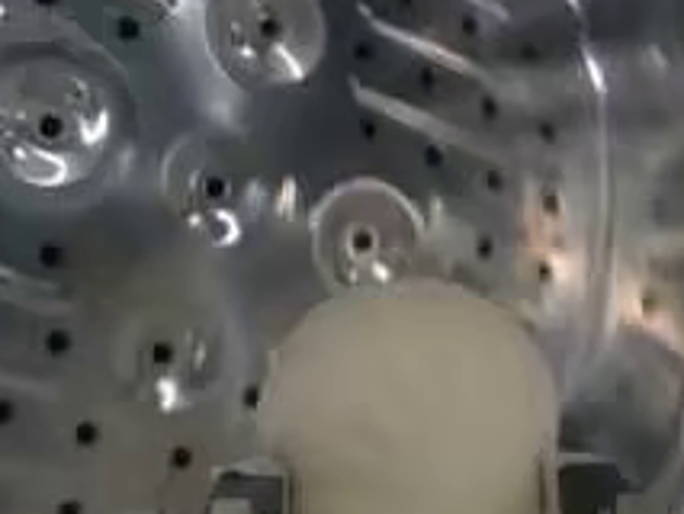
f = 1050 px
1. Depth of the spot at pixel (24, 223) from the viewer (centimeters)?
29.5 centimeters
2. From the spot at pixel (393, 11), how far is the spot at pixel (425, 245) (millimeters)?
76 millimeters
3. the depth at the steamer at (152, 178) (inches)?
12.1 inches
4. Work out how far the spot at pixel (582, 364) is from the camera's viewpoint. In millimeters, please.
339 millimeters
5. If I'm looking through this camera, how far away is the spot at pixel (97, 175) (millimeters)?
301 millimeters
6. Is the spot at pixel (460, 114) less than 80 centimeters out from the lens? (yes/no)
yes
